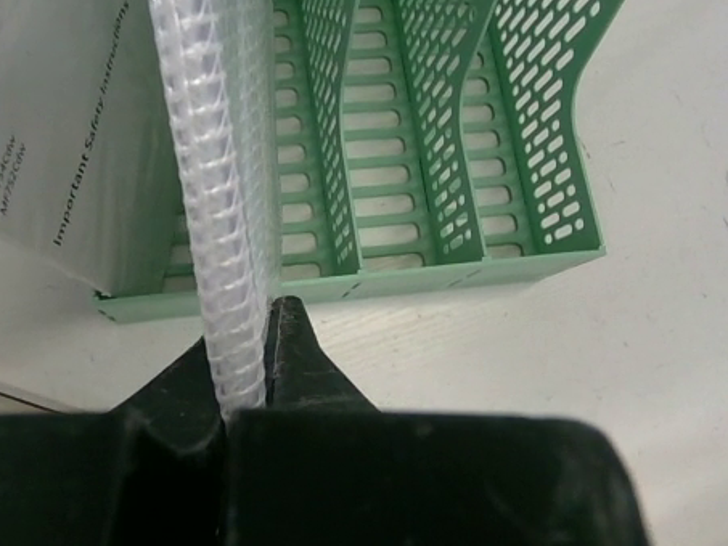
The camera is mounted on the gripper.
Question: Range to the point at x=180, y=79 in centimetres? Leave out the unit.
Answer: 7.1

Question: Quick one: depth of the point at x=431, y=305 in centimetres? Leave out the unit.
Answer: 48.5

Question: Is the point at x=175, y=344 set back farther from the camera than the point at x=114, y=222? Write 1 for yes and 0 for no.
Answer: 1

Question: Estimate the camera's range to the point at x=103, y=317. In centimetres, please. Leave out the unit.
Answer: 43.3

Question: What's the camera depth reading for the point at x=498, y=215 in centimetres? Leave out the unit.
Answer: 50.8

Question: What's the range from the camera to the point at x=108, y=179 in centimetres? Leave out the unit.
Answer: 32.4

